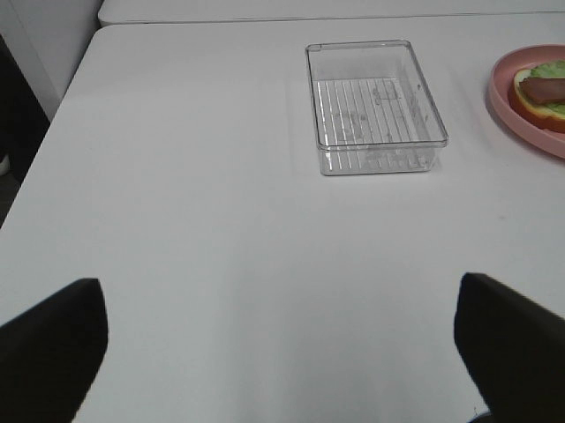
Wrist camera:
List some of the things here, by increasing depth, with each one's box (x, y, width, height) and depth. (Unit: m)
- sandwich: [508, 60, 57, 73]; 0.511 m
- clear plastic basket: [306, 41, 142, 134]; 0.547 m
- pink plate: [488, 44, 77, 114]; 0.565 m

